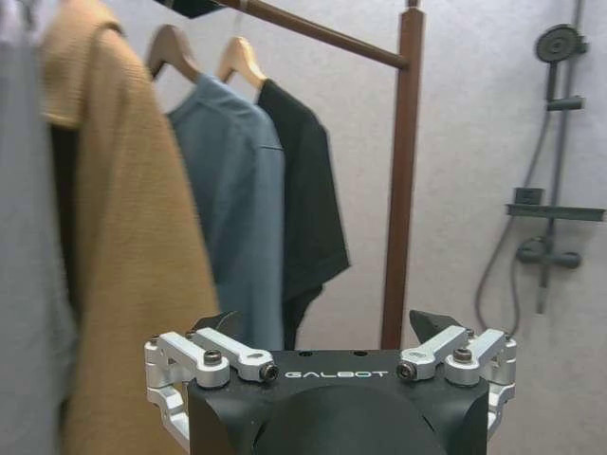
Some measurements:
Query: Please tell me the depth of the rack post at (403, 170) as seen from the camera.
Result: About 0.798 m.
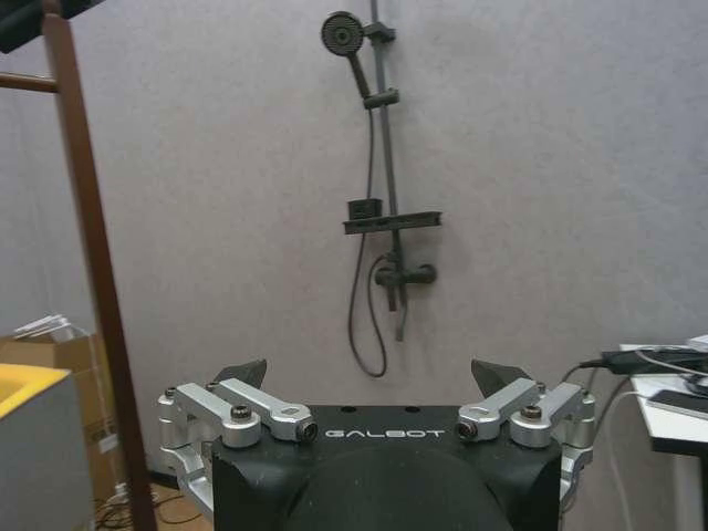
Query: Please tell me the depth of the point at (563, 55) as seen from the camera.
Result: About 1.110 m.
